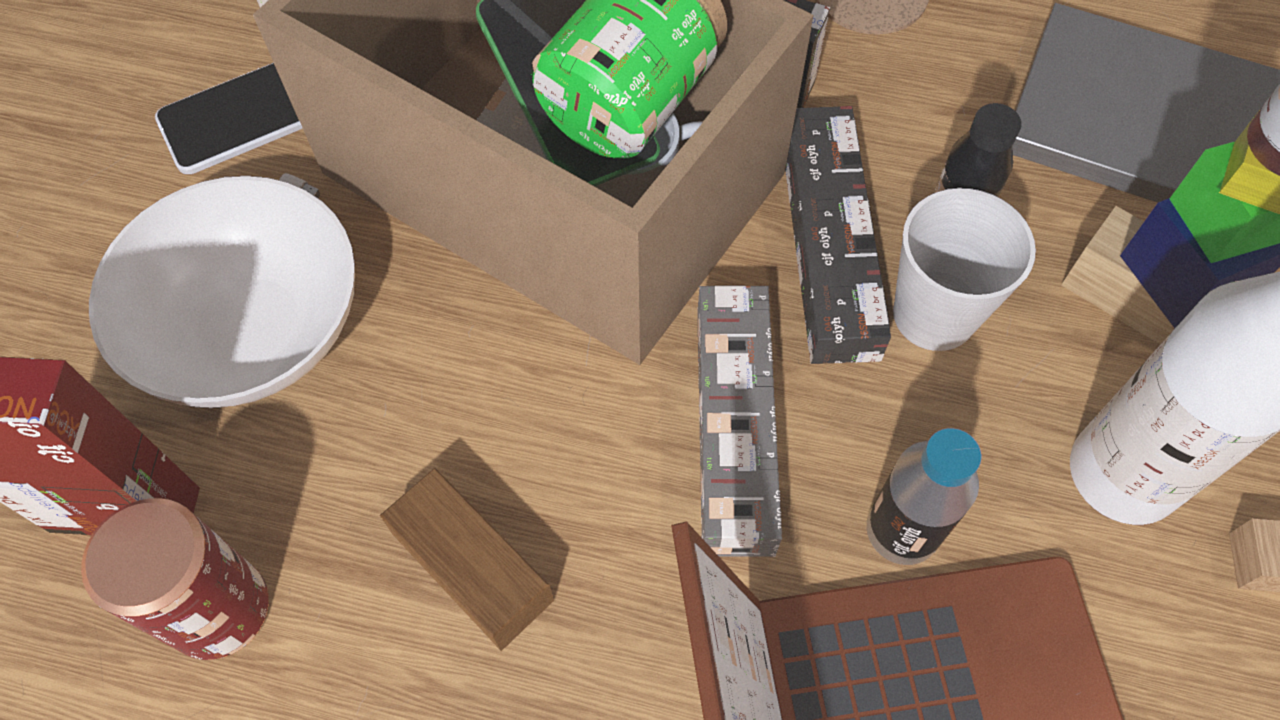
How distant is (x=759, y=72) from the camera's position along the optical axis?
67.9 centimetres

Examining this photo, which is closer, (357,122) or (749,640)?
(749,640)

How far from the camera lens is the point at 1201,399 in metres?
0.581

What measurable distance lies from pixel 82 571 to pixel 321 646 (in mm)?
156

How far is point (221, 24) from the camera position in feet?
3.038

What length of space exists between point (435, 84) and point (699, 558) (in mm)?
521

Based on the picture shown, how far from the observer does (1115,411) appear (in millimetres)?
671

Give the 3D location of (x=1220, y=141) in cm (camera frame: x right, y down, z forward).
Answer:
(44.5, -16.7, 83.8)

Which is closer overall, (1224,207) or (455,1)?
(1224,207)

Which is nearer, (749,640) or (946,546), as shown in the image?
(749,640)

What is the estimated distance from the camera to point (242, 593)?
25.73 inches

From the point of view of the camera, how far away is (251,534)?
724 millimetres

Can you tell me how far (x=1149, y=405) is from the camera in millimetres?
626

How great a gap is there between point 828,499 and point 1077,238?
0.290 meters

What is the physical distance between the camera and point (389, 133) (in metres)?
0.722

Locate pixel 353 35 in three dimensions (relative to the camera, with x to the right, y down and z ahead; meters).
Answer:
(-0.205, -0.232, 0.781)

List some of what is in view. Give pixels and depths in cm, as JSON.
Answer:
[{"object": "bottle", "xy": [925, 497], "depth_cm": 62.2}, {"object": "block", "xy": [468, 558], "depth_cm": 67.3}]

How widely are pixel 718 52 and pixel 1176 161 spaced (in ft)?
1.195
